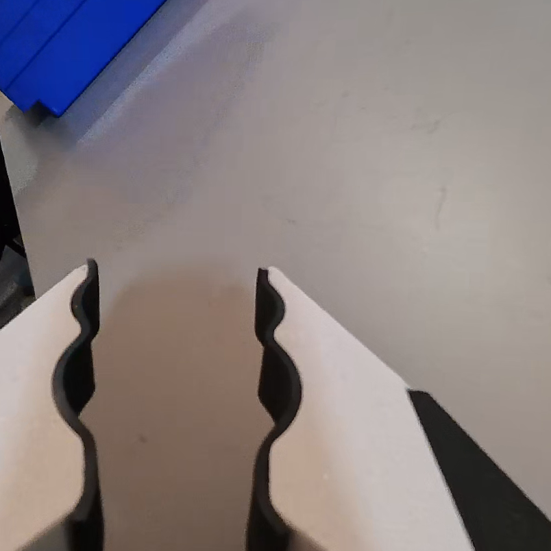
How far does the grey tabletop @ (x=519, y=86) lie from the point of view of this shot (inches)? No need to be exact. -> 9 inches.
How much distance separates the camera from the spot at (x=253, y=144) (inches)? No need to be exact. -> 12 inches.
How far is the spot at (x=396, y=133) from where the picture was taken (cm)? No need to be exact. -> 24 centimeters.
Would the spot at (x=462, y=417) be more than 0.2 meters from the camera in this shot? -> No.
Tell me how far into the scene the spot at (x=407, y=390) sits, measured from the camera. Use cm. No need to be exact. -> 10 centimeters.
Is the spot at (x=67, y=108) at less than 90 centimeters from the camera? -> Yes.
